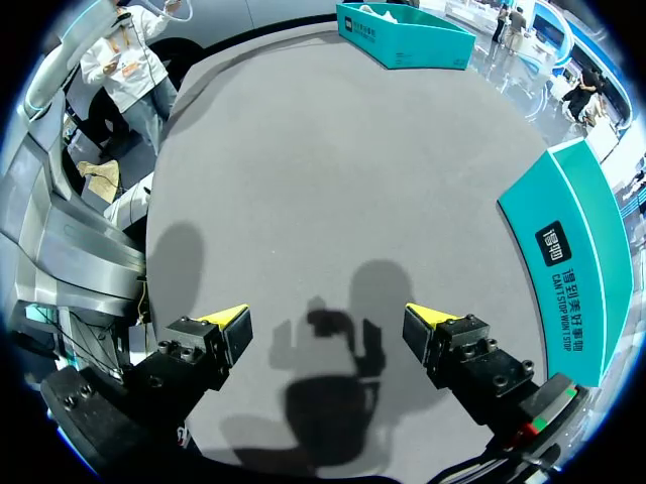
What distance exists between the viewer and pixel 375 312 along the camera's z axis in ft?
0.780

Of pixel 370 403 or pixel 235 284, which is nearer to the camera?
pixel 370 403

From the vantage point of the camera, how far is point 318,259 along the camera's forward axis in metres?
0.266

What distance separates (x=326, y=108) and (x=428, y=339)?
0.407 meters

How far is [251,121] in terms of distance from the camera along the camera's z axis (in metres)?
0.372

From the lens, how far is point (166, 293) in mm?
263

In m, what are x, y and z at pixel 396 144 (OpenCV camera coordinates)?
(0.113, -0.145, 0.319)

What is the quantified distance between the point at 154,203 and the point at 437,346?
0.487 m

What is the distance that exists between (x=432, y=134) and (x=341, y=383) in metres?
0.413

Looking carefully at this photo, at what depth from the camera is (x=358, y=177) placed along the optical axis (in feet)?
0.990

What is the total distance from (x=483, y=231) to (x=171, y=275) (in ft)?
1.610

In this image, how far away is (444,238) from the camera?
0.260 metres

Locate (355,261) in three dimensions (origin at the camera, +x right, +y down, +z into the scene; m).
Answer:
(0.035, 0.036, 0.261)

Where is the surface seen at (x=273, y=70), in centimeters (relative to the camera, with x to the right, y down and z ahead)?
(-15.1, -45.0, 45.3)

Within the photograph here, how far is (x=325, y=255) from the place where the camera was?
0.267m

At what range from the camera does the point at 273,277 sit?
0.263 m

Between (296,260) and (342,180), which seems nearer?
(296,260)

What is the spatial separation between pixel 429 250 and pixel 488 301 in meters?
0.119

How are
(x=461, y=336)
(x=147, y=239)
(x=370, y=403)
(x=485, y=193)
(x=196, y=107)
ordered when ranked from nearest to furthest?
(x=461, y=336)
(x=370, y=403)
(x=485, y=193)
(x=147, y=239)
(x=196, y=107)

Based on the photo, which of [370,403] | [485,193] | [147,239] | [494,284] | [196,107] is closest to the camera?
[370,403]

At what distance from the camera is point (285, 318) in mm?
244

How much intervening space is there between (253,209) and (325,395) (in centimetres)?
27.3

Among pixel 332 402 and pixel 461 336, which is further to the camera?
pixel 332 402
